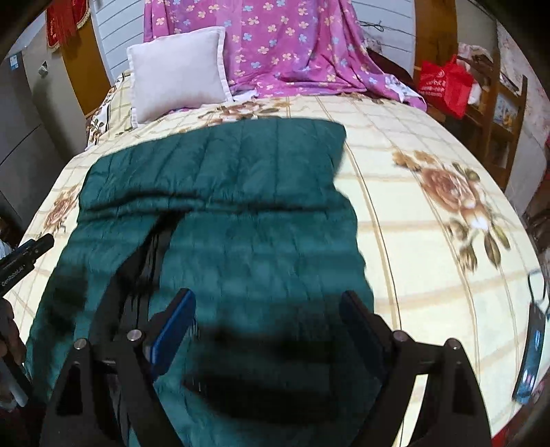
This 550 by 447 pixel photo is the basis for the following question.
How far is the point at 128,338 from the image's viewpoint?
0.211 feet

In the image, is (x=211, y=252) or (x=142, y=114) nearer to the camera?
(x=211, y=252)

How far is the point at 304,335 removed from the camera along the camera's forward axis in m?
0.144

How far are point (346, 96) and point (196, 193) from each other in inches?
24.37

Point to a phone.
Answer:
[531, 357]

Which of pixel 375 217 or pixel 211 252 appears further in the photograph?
pixel 375 217

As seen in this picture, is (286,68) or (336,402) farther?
(286,68)

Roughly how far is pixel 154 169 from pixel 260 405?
0.268 metres

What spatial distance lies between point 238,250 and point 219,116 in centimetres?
47.1

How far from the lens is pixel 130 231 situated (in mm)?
232

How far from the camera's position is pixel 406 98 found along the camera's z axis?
57.7 cm

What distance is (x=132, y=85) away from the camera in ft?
1.816

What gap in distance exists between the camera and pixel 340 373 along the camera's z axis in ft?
0.400

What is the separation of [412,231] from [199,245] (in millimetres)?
249

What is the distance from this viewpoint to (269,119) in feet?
0.900

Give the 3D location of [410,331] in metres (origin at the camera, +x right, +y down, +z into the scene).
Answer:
(0.137, 0.091, 0.149)

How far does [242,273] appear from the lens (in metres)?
0.180

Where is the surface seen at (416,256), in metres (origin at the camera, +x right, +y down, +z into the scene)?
(0.171, 0.024, 0.194)
